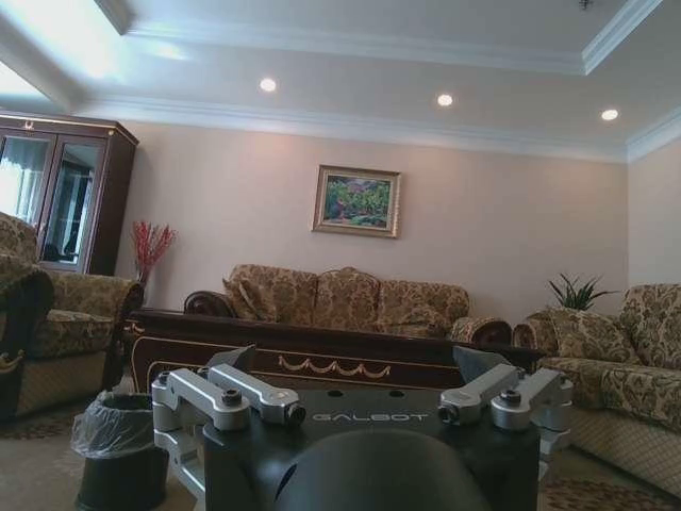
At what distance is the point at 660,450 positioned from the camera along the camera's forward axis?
155.4cm

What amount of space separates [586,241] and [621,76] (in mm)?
1487

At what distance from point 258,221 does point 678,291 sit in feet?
10.396

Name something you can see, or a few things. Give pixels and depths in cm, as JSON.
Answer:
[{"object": "bin", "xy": [118, 448], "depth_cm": 108.1}]

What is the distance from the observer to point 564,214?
3971 millimetres

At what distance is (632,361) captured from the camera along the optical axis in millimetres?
2274

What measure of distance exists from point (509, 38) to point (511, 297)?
7.094ft

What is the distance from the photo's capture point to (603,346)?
7.682 ft

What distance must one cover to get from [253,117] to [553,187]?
9.867 feet

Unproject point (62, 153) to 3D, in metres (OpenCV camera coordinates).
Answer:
(-2.400, -0.926, 3.617)

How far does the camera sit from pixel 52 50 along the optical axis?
3.424 m

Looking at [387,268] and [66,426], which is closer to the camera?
[66,426]

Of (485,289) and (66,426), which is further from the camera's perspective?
(485,289)

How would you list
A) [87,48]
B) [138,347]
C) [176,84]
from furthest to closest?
1. [176,84]
2. [87,48]
3. [138,347]

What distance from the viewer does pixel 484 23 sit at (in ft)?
9.332

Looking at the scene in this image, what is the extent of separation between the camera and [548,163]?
13.301 ft

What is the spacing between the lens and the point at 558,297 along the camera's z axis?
382.3cm

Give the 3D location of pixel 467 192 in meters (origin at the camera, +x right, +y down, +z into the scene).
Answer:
(1.271, -0.646, 4.003)
